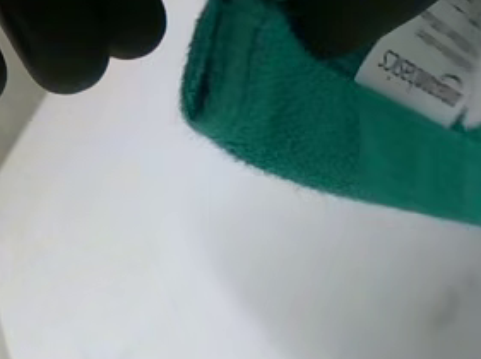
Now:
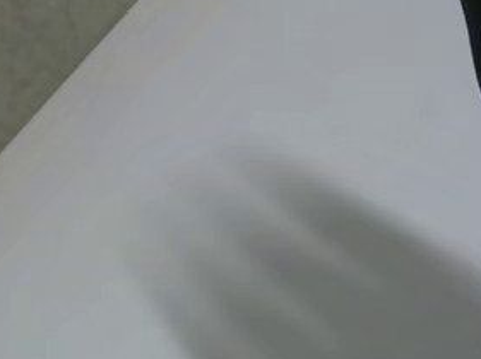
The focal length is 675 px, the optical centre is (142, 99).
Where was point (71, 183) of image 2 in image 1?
[140, 78]
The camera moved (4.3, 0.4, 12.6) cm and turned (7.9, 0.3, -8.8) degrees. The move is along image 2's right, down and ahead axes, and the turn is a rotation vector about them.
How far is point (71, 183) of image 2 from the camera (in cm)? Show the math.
In image 1: (140, 78)
Lens distortion: small
With the camera's turn undone = (140, 78) rotated by (-7.9, -0.3, 8.8) degrees = (133, 171)
Shift in x = 133 - 71 = 62 px
Pixels from centre = 133 - 142 = -9 px
Depth = (focal length * move right - pixels from centre * move ahead) / shift = (675 * 4.3 - (-9) * 12.6) / 62 = (2902.5 - (-113.4)) / 62 = 3015.9 / 62 = 48.6 cm
